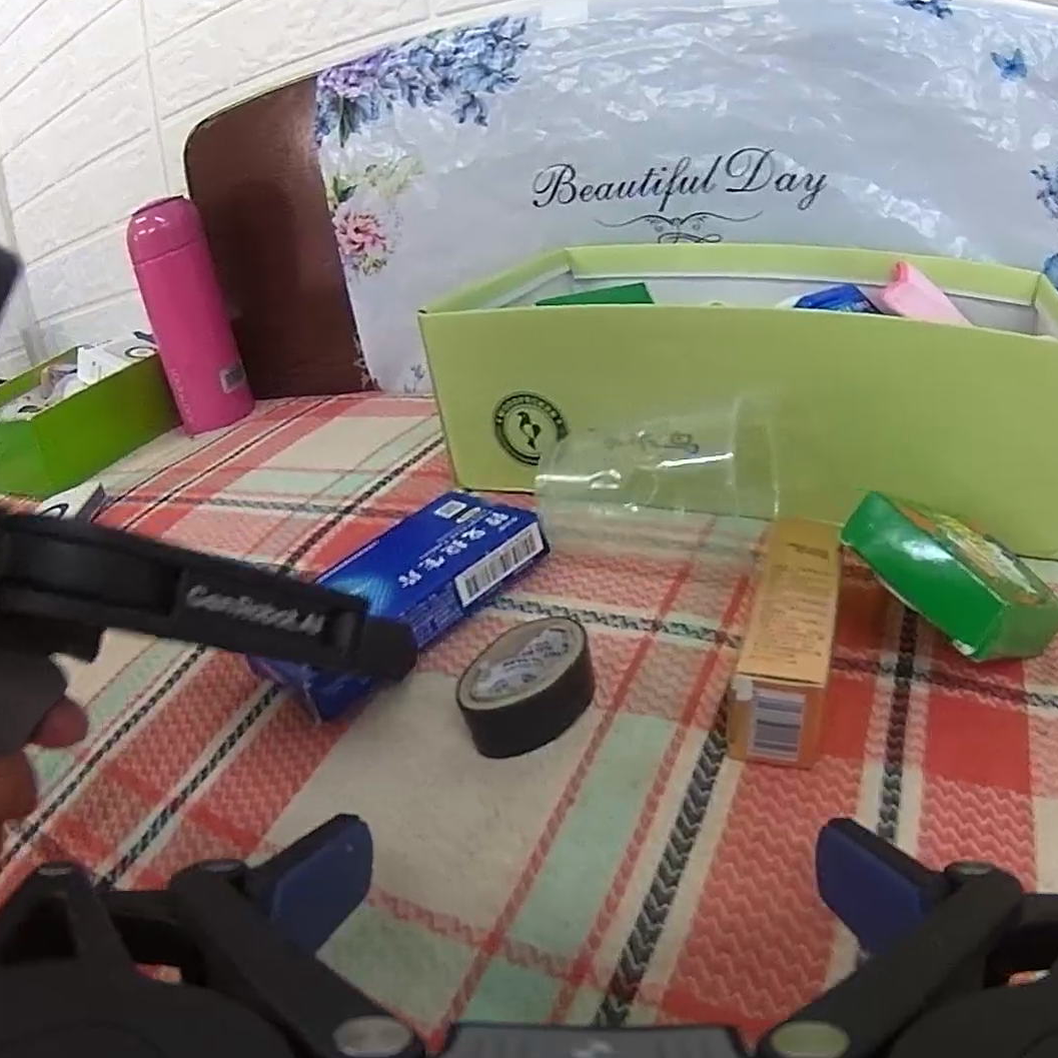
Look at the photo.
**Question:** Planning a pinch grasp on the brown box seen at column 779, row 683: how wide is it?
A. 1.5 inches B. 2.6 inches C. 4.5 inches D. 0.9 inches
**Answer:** D. 0.9 inches

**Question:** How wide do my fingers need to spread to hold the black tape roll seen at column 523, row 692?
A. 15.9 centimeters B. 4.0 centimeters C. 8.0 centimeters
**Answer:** B. 4.0 centimeters

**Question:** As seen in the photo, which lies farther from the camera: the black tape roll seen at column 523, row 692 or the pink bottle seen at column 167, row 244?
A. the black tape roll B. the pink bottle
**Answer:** B. the pink bottle

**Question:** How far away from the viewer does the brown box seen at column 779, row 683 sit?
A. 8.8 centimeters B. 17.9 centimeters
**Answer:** B. 17.9 centimeters

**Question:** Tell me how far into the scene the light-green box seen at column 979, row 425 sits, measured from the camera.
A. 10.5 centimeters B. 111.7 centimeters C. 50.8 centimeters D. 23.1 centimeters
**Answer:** D. 23.1 centimeters

